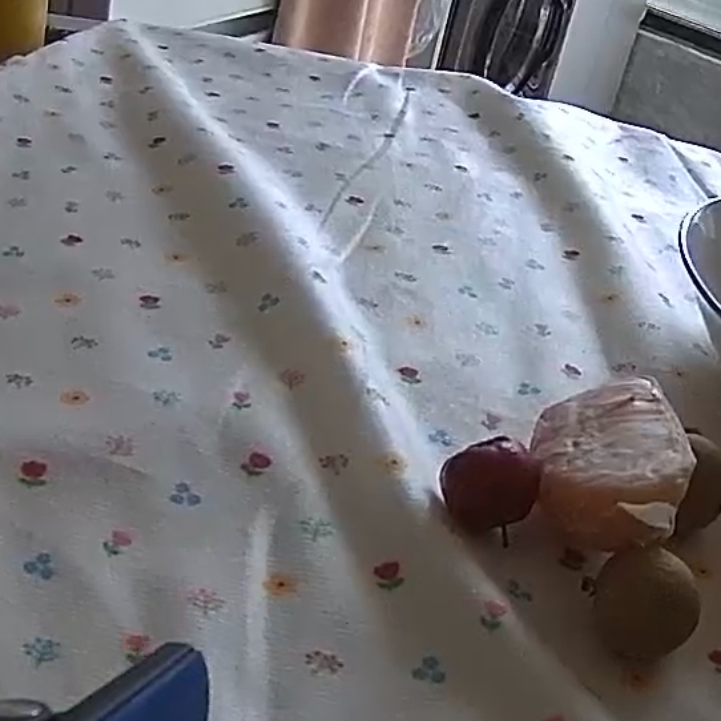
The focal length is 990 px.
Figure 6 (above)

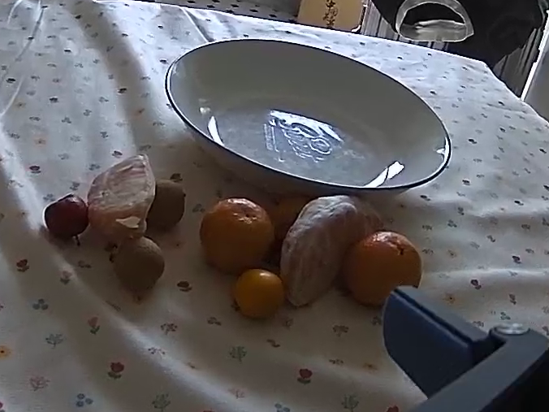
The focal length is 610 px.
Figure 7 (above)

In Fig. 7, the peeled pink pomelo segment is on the left.
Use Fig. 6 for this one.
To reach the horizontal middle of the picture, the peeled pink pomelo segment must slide left.
